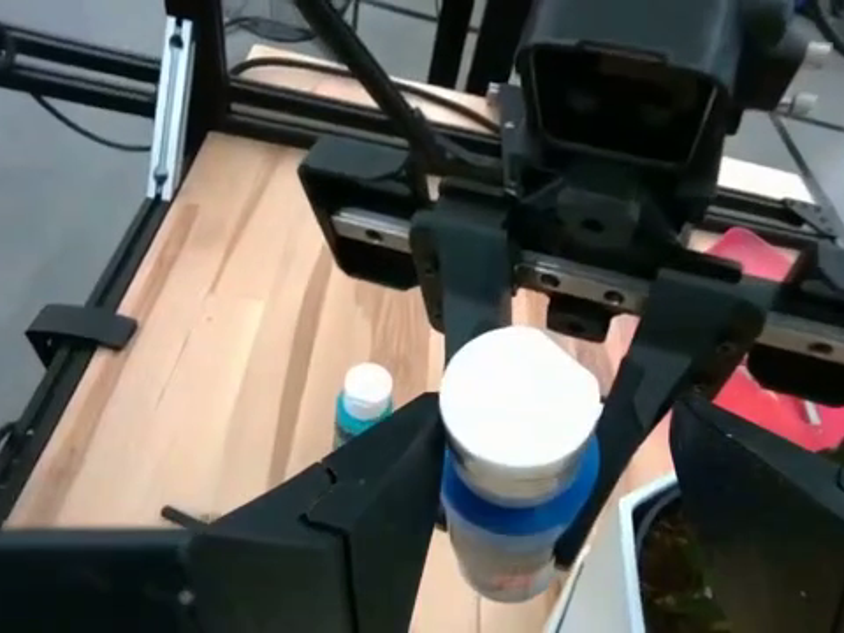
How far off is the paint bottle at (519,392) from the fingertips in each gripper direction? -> 0.8 centimetres to the left / 1.0 centimetres up / 0.9 centimetres back
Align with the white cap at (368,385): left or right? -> left
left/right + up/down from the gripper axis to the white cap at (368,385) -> 9.0 centimetres to the left / 9.7 centimetres down
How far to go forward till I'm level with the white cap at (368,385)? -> 19.9 centimetres
